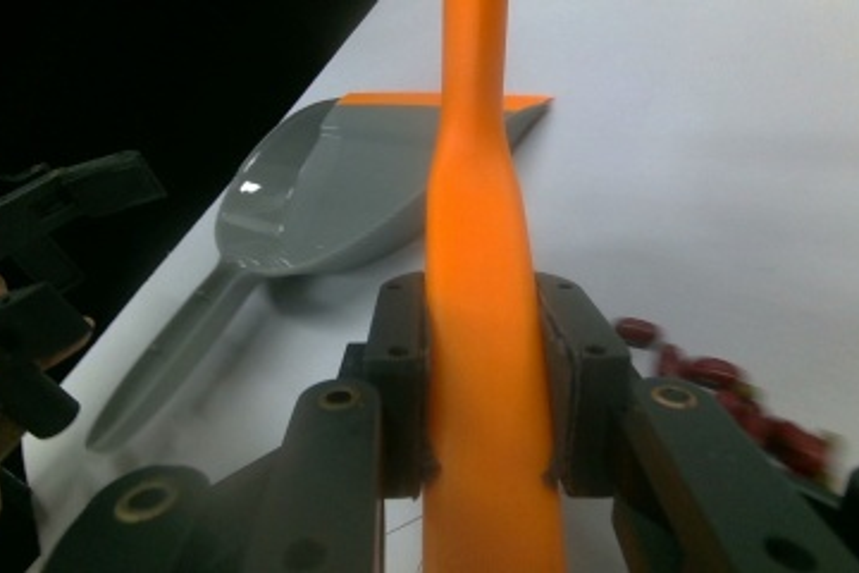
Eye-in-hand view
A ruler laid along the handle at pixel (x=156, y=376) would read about 10.1 centimeters.
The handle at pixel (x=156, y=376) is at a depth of 23.5 centimeters.
